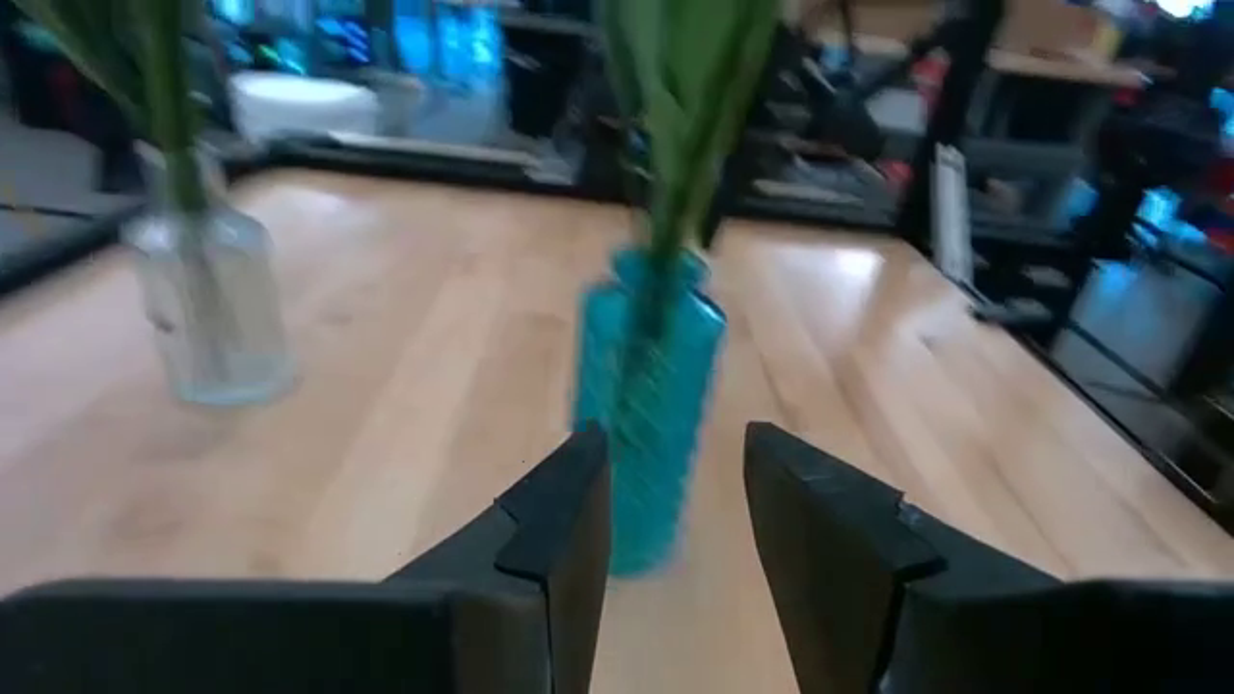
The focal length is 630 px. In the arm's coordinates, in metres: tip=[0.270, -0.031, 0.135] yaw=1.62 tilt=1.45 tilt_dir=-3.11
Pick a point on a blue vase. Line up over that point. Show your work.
Blue vase: pixel (646, 413)
Where the gripper would land: below the image
Offset right in the image ≈ 0.005 m
Offset up in the image ≈ 0.097 m
Image right, in the arm's axes = (cos(yaw), sin(yaw)) = (cos(1.62), sin(1.62)) = (-0.049, 0.999)
Image up, in the arm's axes = (-sin(yaw), cos(yaw)) = (-0.999, -0.049)
Move = offset right * image right + offset up * image up = 0.005 * (-0.049, 0.999) + 0.097 * (-0.999, -0.049) = (-0.097, 0.000) m
Target = tip + move = (0.270, -0.031) + (-0.097, 0.000) = (0.173, -0.031) m
Distance to move = sqrt((-0.097)^2 + 0.000^2) = 0.097 m
Already lined up (within 0.02 m)? 0.097 >= 0.02, so no
